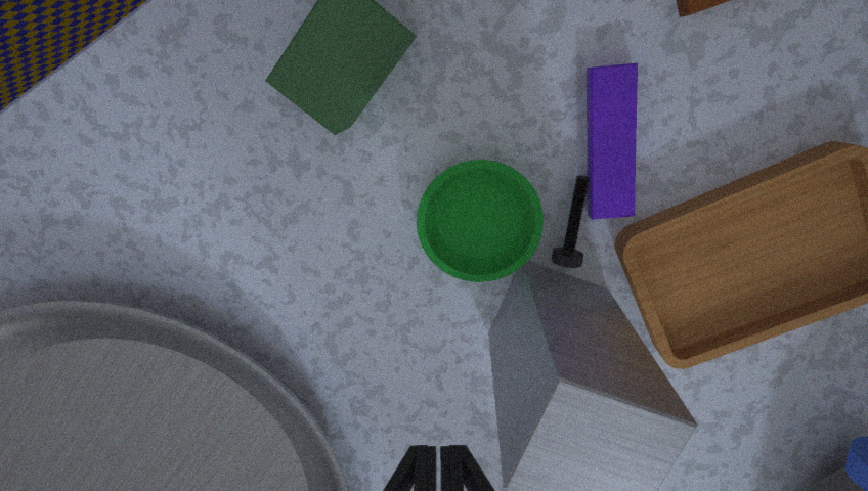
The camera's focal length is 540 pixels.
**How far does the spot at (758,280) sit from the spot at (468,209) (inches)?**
6

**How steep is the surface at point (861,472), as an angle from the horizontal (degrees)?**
75

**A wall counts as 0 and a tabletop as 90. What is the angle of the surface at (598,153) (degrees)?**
88

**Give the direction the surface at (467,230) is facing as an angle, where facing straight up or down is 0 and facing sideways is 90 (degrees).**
0

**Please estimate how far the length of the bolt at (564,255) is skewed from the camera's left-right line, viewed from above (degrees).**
84

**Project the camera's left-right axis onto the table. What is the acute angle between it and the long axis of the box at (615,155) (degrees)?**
85

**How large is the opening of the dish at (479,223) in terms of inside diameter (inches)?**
2

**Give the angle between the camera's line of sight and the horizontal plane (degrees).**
72

